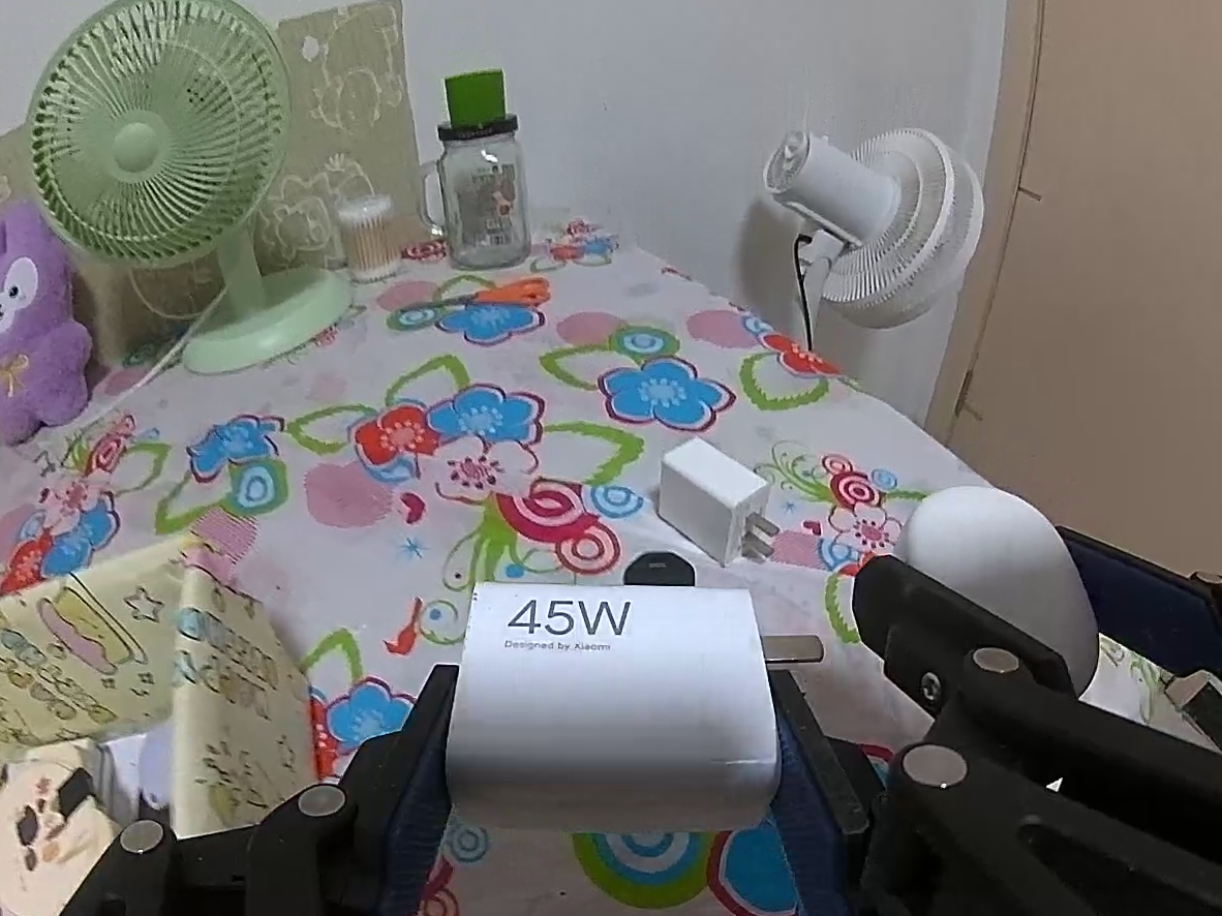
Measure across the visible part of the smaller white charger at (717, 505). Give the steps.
True size ≈ 4.3 cm
Opposite edges: (690, 540), (747, 468)
Apparent size = √((747 - 690)² + (540 - 468)²) = 92 px
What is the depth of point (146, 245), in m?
0.338
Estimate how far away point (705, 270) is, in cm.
84.8
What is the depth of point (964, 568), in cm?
10.9
